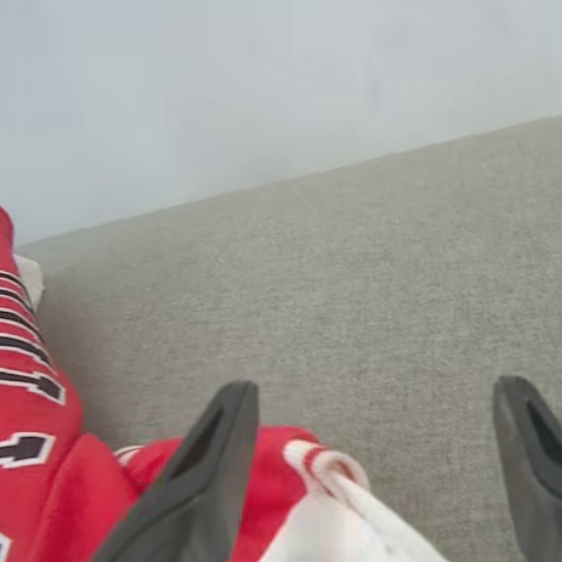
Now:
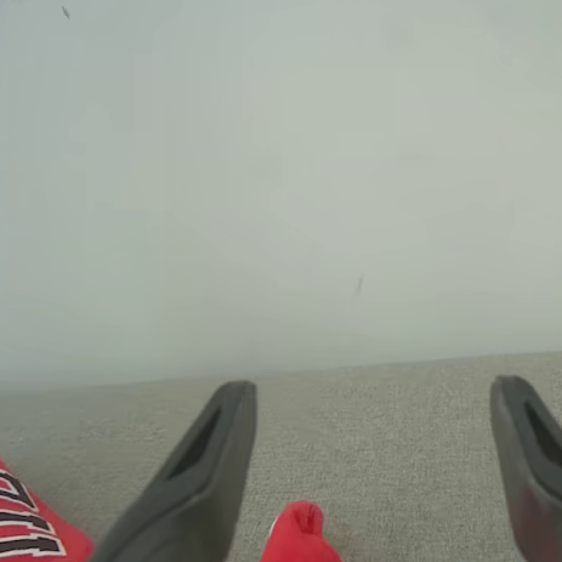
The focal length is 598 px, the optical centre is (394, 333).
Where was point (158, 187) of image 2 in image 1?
[164, 11]
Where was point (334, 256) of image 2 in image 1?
[349, 62]
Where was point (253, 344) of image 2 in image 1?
[281, 172]
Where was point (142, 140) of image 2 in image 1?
out of view
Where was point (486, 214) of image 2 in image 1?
out of view
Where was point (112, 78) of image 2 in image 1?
out of view
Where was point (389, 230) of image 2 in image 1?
[401, 23]
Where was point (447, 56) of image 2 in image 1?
out of view
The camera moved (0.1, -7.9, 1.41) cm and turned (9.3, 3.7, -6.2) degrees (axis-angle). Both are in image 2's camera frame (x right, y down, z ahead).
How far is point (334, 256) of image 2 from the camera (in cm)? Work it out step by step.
In image 1: (349, 62)
Lens distortion: small
Corrected for the turn = (349, 62) rotated by (-9.3, -3.7, 6.2) degrees = (337, 166)
Parallax in y = 166 - 256 = -90 px
Pixels from centre = 166 - 333 = -167 px
Depth = (focal length * move down - pixels from centre * move ahead) / parallax = (598 * (-7.9) - (-167) * 1.41) / (-90) = (-4724.2 - (-235.47)) / (-90) = -4488.73 / (-90) = 49.9 cm
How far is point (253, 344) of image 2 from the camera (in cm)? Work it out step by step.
In image 1: (281, 172)
Lens distortion: small
Corrected for the turn = (281, 172) rotated by (-9.3, -3.7, 6.2) degrees = (257, 258)
Parallax in y = 258 - 344 = -86 px
Pixels from centre = 258 - 333 = -75 px
Depth = (focal length * move down - pixels from centre * move ahead) / parallax = (598 * (-7.9) - (-75) * 1.41) / (-86) = (-4724.2 - (-105.75)) / (-86) = -4618.45 / (-86) = 53.7 cm
